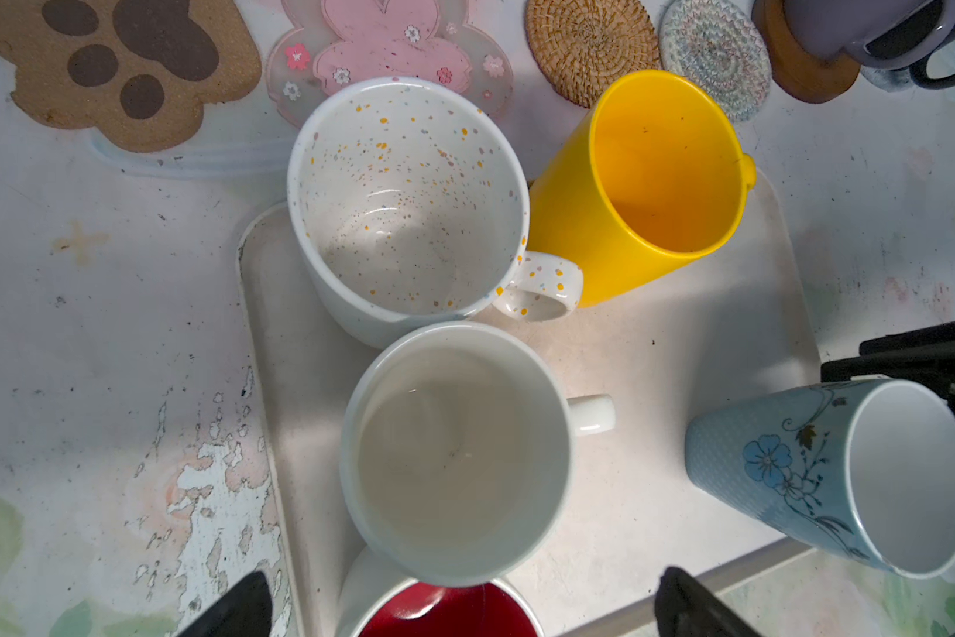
Left/right direction to push the speckled cream mug located at 408,186 to the light blue mug located at 845,462: right.
The way the speckled cream mug located at 408,186 must go, vertically in the frame, to land at the light blue mug located at 845,462 is down.
